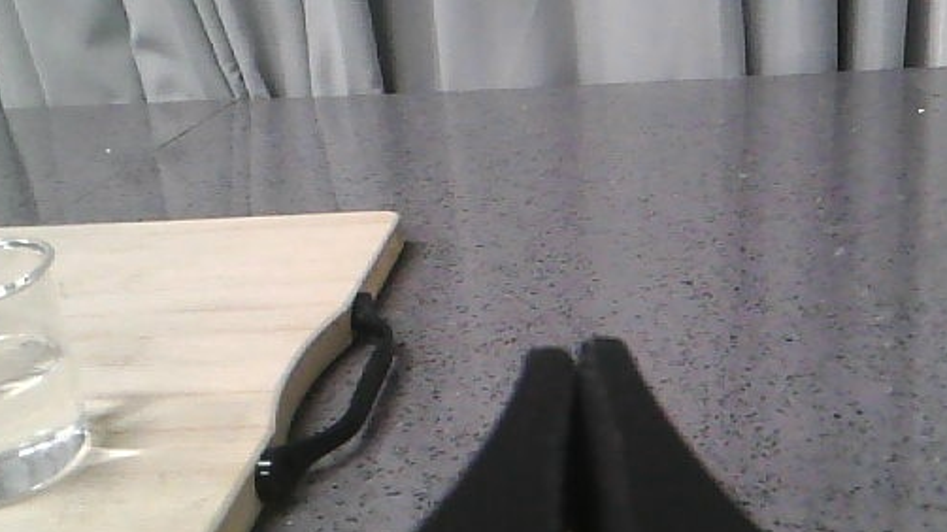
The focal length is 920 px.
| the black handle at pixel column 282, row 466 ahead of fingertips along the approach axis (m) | 0.124 |
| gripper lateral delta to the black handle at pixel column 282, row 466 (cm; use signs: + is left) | 8.7 |
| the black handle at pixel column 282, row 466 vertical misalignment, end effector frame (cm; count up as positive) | -10.7 |
